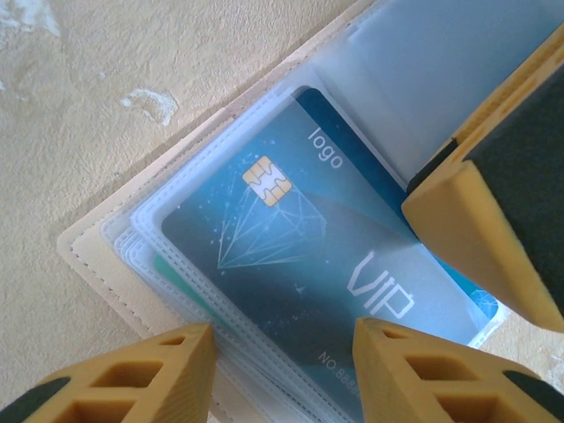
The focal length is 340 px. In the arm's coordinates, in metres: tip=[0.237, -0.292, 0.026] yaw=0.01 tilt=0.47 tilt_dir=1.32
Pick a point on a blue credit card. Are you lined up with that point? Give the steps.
Blue credit card: at (296, 229)
Spot straight below the gripper: (279, 328)
Gap right in the image ≈ 0.004 m
Gap up in the image ≈ 0.029 m
Image right, in the arm's axes = (cos(yaw), sin(yaw)) = (cos(0.01), sin(0.01)) = (1.000, 0.010)
Image up, in the arm's axes = (-sin(yaw), cos(yaw)) = (-0.010, 1.000)
Move = gap right × image right + gap up × image up = 0.004 × (1.000, 0.010) + 0.029 × (-0.010, 1.000) = (0.004, 0.029) m
Goal = tip + move = (0.237, -0.292) + (0.004, 0.029) = (0.241, -0.263) m
Distance to move = √(0.004² + 0.029²) = 0.029 m
Lined up (within 0.02 m)? 0.029 ≥ 0.02, so no
